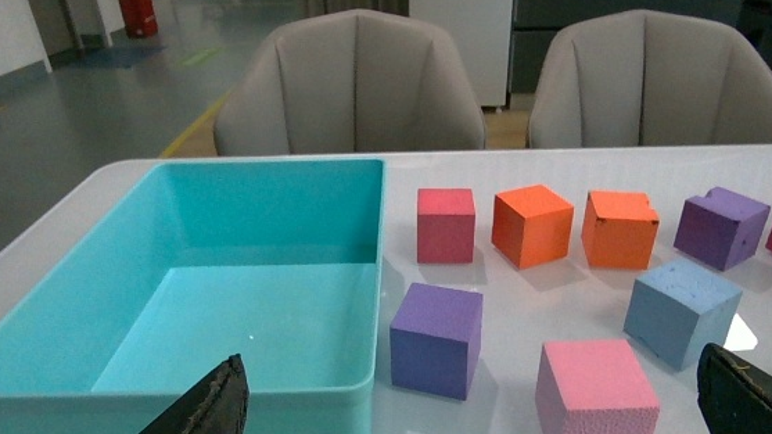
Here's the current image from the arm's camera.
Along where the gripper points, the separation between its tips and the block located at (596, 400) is 16.4 cm.
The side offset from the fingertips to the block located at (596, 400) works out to 10.8 cm to the right.
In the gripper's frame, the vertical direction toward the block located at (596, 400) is down.
